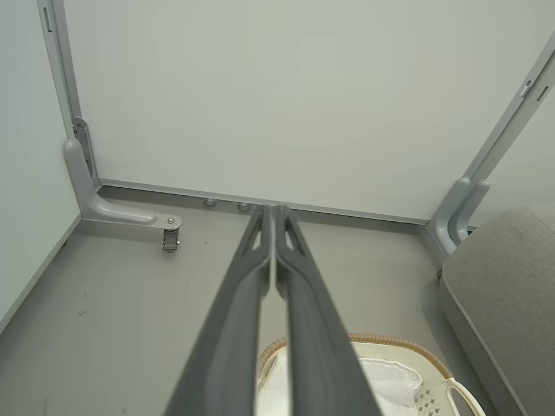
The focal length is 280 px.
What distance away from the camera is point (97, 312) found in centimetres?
54.0

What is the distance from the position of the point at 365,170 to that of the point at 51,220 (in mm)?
734

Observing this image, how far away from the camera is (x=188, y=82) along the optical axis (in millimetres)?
613

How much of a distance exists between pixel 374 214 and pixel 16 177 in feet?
2.764

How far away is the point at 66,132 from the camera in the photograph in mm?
532

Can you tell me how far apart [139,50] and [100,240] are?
458mm

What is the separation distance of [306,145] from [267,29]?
26.9 centimetres

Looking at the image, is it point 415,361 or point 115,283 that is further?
point 115,283

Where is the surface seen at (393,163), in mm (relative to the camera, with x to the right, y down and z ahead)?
(310, -118, 763)

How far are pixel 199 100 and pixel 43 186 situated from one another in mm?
359

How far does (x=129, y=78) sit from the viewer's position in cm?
59.9

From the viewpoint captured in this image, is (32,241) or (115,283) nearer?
(32,241)

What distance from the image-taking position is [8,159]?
389 mm

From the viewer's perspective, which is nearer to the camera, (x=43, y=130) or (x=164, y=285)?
(x=43, y=130)

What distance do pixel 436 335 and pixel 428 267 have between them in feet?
0.786

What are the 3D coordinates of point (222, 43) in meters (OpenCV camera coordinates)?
(-0.111, -0.336, 0.575)

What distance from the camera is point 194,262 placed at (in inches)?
27.32

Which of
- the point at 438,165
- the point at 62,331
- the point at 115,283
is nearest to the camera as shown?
the point at 62,331

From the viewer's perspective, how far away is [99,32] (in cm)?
54.4

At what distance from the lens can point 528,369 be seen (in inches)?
16.85

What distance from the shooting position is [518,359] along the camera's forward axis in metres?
0.446

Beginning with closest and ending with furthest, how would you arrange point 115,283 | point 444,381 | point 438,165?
point 444,381 → point 115,283 → point 438,165

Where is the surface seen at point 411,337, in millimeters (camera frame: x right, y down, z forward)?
(312, 299, 639)
